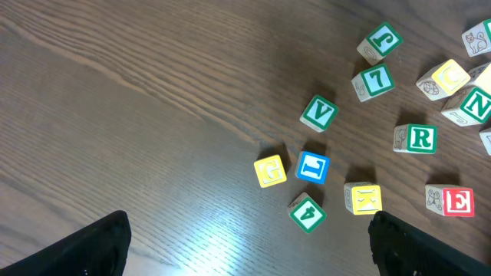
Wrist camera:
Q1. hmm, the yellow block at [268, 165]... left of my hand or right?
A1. For the yellow block at [268, 165], it's right.

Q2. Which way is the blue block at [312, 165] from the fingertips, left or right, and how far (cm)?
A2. Looks like 7.2 centimetres to the right.

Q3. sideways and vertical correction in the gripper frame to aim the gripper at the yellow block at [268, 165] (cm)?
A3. Go 2.4 centimetres to the right and 7.7 centimetres down.

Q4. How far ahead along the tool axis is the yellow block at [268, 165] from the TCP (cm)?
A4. 16.4 centimetres in the pointing direction.

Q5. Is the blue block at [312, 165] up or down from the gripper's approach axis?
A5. In gripper coordinates, the vertical direction toward the blue block at [312, 165] is down.

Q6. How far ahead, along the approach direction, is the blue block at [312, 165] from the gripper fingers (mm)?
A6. Something like 160 millimetres.

